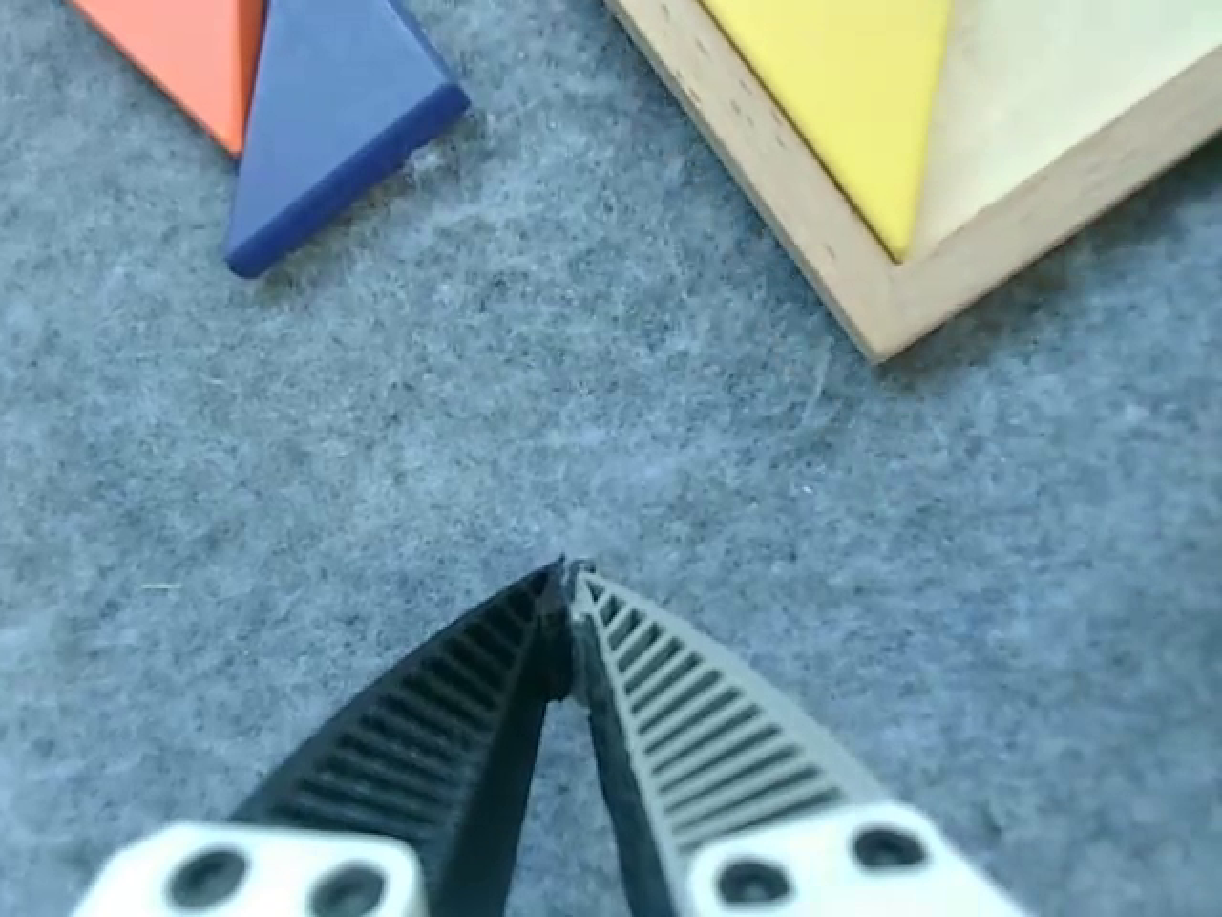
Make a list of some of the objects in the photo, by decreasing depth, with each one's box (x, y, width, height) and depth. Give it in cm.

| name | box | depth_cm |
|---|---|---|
| orange block | [71, 0, 192, 155] | 13.8 |
| blue triangle block | [225, 0, 245, 277] | 13.4 |
| yellow triangle block | [703, 0, 248, 258] | 12.1 |
| wooden puzzle tray | [609, 0, 613, 361] | 11.8 |

